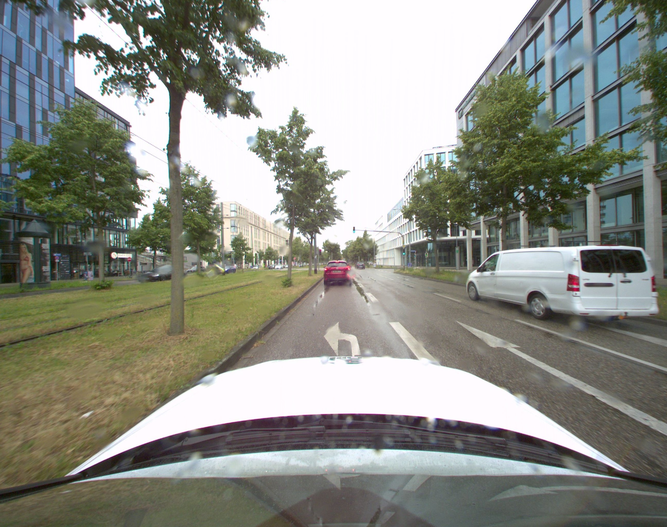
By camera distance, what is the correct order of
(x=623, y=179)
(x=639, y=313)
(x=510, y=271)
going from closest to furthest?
(x=639, y=313) < (x=510, y=271) < (x=623, y=179)

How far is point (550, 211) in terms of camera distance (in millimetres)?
13126

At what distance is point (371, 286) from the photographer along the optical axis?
15.5 meters

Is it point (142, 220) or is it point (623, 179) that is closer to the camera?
point (623, 179)

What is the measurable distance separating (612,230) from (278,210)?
26.3 meters

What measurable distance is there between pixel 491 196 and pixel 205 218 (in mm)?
24697

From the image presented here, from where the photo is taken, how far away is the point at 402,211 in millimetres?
26363

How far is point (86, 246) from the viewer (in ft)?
125

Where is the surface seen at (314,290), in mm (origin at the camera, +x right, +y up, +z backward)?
(-1298, -1535, -13470)

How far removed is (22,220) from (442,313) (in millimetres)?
49249

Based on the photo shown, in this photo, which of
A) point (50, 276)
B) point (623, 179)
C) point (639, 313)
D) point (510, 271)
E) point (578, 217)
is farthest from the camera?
point (578, 217)

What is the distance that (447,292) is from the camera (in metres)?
11.8

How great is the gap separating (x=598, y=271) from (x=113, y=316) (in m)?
11.8

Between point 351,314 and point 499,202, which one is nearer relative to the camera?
point 351,314

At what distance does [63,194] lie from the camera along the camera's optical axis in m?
14.8

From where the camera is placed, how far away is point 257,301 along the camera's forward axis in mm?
8714

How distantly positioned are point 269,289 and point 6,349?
927 cm

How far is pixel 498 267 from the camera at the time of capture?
8.19 meters

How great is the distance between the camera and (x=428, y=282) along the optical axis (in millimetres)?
18239

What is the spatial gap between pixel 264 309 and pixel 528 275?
23.9 feet

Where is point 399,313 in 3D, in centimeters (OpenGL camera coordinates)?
(178, -147, -725)

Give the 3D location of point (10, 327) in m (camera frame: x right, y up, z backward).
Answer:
(-7.92, -1.56, -6.02)

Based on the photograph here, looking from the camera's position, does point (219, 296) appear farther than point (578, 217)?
No
